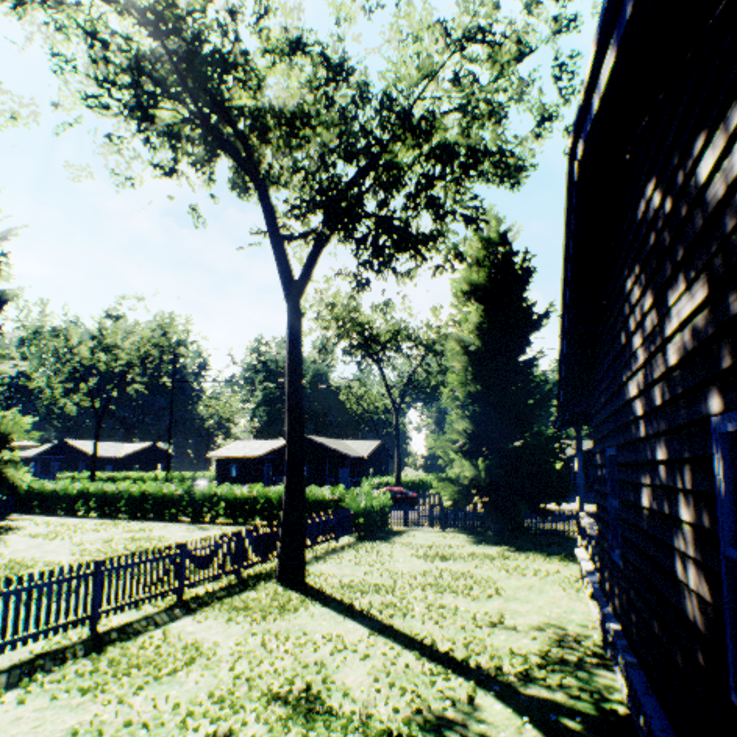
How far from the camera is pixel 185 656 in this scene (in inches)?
325

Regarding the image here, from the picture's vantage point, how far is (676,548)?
148 inches

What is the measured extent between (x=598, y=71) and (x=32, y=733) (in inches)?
349

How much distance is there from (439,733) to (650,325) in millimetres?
5316

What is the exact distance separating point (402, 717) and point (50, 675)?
5.54 metres

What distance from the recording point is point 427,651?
27.9 feet

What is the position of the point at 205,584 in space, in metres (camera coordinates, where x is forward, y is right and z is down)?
(13.26, -4.43, 5.93)

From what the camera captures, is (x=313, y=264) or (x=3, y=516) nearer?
(x=313, y=264)

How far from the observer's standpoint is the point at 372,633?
9361mm

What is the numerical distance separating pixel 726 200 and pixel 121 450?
270 feet

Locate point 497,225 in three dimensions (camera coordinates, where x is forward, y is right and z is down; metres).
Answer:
(25.61, 6.50, -7.06)

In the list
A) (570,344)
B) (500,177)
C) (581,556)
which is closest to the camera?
(570,344)

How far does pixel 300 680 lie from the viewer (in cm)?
733

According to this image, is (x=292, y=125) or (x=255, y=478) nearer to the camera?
(x=292, y=125)

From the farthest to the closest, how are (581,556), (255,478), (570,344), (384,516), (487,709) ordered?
(255,478) → (384,516) → (581,556) → (570,344) → (487,709)

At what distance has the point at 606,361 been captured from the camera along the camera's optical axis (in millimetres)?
7384

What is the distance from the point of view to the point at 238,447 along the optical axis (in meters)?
65.8

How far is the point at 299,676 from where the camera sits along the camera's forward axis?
7441 millimetres

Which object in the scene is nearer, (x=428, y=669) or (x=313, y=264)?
(x=428, y=669)

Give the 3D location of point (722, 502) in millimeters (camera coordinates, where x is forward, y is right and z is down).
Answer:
(2798, 2042, 779)

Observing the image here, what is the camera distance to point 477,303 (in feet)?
87.0

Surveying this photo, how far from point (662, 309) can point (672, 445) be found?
111 centimetres

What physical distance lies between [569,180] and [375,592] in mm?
10562
